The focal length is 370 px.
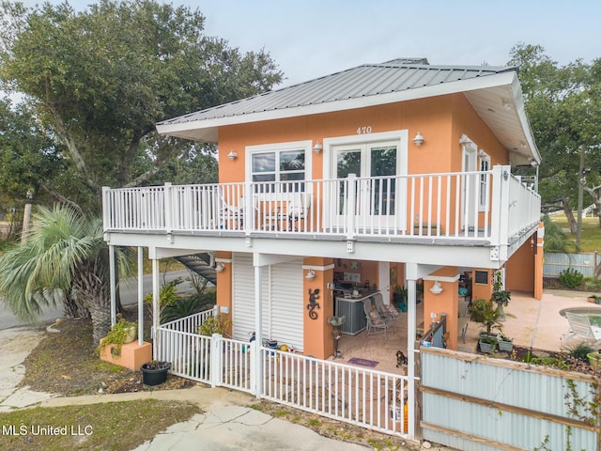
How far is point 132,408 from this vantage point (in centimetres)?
677

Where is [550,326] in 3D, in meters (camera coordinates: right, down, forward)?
(7.68, 3.10, 11.30)

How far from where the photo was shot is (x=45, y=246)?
8.84 meters

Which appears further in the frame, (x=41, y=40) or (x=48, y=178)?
(x=48, y=178)

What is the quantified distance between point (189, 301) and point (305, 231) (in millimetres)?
6810

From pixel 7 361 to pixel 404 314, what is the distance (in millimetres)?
11523

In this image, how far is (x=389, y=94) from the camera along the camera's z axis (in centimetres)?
685

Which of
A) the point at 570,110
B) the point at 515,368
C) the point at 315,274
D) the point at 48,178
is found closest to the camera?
the point at 515,368

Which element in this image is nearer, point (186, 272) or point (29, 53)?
point (29, 53)

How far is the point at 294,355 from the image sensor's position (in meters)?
6.79

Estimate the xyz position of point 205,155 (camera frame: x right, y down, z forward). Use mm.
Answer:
(-5472, -4016, 21125)

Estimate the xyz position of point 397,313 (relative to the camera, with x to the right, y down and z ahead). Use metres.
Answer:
(3.10, 2.80, 11.72)

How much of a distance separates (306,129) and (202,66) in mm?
8111

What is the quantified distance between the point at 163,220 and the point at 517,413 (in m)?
7.62

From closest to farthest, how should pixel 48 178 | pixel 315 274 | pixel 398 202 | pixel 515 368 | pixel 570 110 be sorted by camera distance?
pixel 515 368, pixel 398 202, pixel 315 274, pixel 48 178, pixel 570 110

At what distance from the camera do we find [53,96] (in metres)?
10.5

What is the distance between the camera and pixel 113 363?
895 cm

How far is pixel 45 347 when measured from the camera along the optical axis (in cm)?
1026

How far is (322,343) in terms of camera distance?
8625mm

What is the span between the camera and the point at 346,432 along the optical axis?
19.5 feet

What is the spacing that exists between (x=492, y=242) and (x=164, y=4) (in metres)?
15.3

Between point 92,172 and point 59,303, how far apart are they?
5.67 meters

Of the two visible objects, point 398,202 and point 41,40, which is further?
point 41,40
